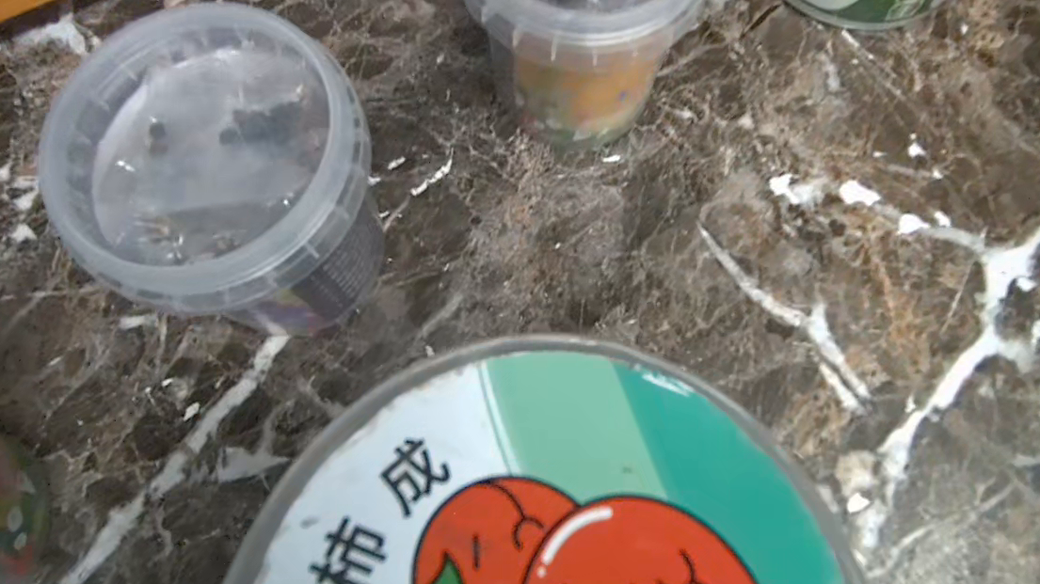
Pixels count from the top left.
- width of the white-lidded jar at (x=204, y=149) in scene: 7.2 centimetres.
